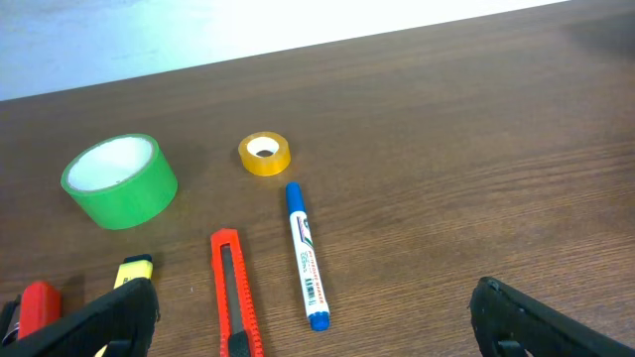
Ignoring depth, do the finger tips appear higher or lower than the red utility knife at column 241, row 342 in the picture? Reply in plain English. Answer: In the picture, the finger tips appear higher than the red utility knife at column 241, row 342.
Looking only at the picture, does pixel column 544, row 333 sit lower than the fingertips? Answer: Yes.
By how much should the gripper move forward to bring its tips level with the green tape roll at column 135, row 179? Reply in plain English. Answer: Something like 18.4 cm.
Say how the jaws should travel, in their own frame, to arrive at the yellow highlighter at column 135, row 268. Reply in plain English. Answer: In the end effector's own frame, reaching the yellow highlighter at column 135, row 268 takes a move of 14.7 cm left, 10.6 cm down and 12.9 cm forward.
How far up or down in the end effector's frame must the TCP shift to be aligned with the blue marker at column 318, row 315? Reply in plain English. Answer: For the arm to point straight at the blue marker at column 318, row 315, its up/down shift in the tool frame is 10.3 cm down.
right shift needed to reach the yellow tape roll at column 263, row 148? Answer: no
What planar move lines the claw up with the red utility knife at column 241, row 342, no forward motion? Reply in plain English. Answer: Needs 4.9 cm left and 11.5 cm down to point at the red utility knife at column 241, row 342.
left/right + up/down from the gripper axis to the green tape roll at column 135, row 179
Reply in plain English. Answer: To line the gripper up with the green tape roll at column 135, row 179 in its own frame, it should move 16.2 cm left and 5.4 cm down.
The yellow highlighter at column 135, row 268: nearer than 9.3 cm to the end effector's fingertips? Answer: no
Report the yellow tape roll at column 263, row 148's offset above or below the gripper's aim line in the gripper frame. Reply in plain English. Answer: The up/down offset of the yellow tape roll at column 263, row 148 from the tool axis, in the tool frame, is 5.7 cm down.
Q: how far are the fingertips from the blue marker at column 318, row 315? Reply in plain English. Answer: About 13.1 cm from the blue marker.
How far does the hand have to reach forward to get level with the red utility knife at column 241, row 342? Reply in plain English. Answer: About 7.0 cm, forward only.
